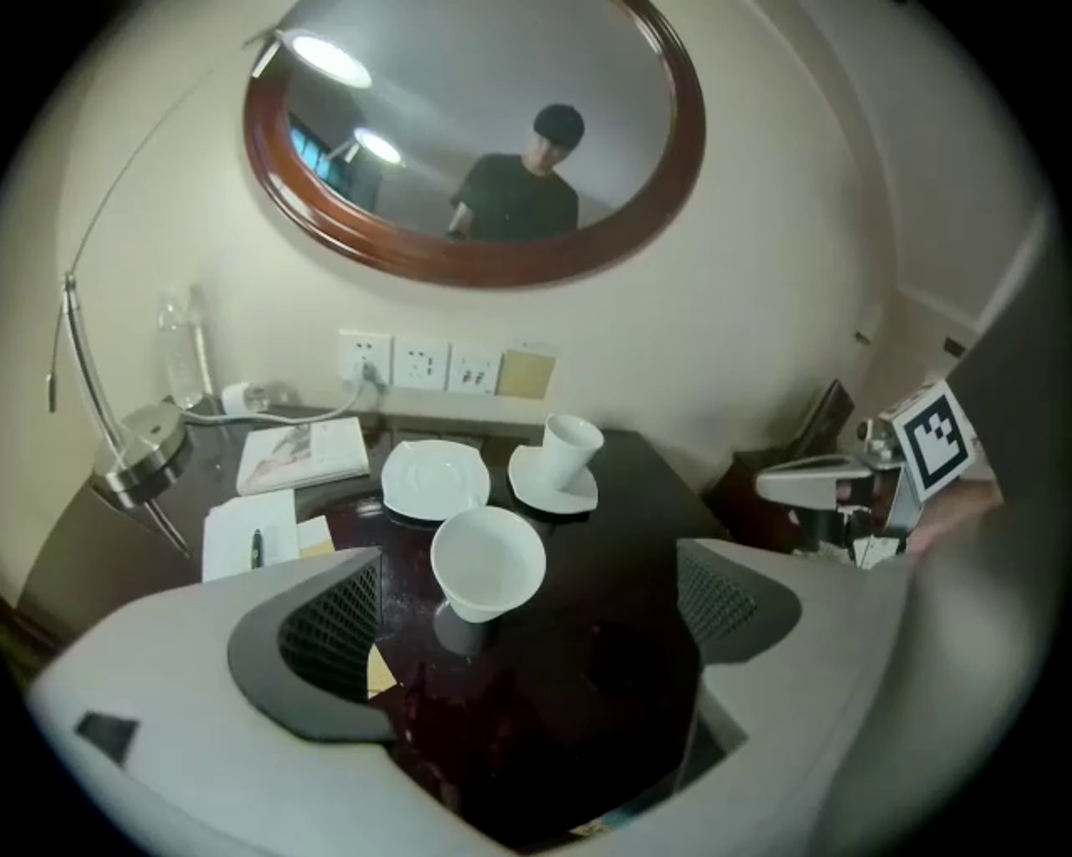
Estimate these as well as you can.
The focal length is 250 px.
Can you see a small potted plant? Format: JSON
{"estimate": false}
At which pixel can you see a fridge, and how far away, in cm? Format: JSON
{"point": null, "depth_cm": null}
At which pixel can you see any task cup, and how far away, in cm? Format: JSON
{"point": [488, 566], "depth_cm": 21}
